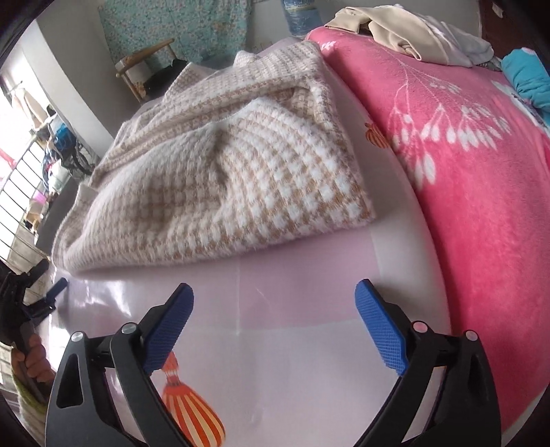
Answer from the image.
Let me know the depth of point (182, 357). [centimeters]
11.3
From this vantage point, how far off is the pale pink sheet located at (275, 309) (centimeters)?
11.3
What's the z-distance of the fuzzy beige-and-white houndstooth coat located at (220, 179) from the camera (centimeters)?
16.5
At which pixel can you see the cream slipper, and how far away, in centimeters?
cream slipper not visible
